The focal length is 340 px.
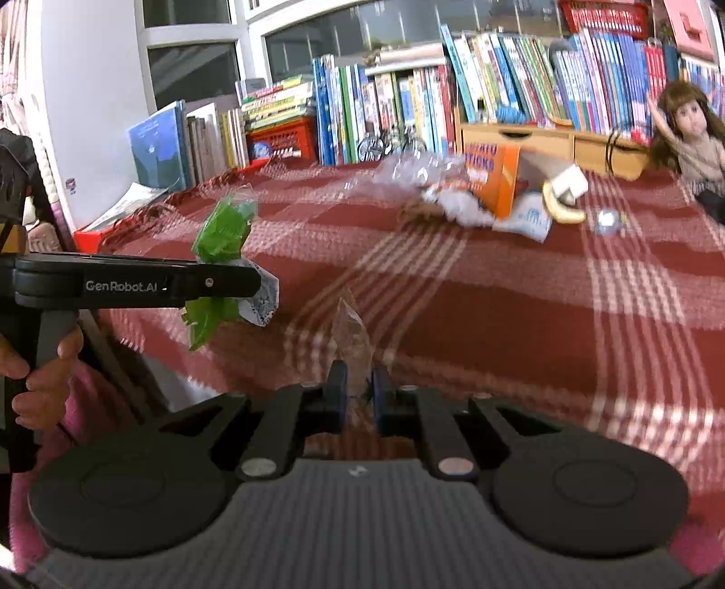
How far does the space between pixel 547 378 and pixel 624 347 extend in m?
0.063

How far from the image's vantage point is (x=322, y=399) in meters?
0.093

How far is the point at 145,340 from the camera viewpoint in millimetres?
402

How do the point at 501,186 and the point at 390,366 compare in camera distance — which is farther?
the point at 501,186

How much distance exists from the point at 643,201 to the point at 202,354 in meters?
0.623

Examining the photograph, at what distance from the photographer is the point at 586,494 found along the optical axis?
4.1 cm

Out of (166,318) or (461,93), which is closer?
(166,318)

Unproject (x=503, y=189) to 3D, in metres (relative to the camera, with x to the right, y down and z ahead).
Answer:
(0.153, -0.107, 0.327)

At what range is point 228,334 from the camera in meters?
0.275

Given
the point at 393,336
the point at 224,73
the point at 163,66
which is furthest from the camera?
the point at 224,73

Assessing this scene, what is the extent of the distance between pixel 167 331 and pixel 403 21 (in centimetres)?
103.0

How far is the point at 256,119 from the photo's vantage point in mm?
833

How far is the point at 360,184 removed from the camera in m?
0.543

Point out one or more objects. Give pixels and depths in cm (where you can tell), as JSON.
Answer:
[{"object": "white sachet", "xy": [530, 218], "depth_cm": 32.5}, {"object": "banana peel", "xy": [560, 209], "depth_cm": 32.5}, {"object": "thin clear brownish wrapper", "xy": [351, 335]}]

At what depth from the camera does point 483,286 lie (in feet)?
0.792

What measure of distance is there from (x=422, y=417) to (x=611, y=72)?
76.1 cm

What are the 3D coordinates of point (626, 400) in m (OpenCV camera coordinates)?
(0.141, 0.058, 0.130)

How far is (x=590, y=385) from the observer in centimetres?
14.6
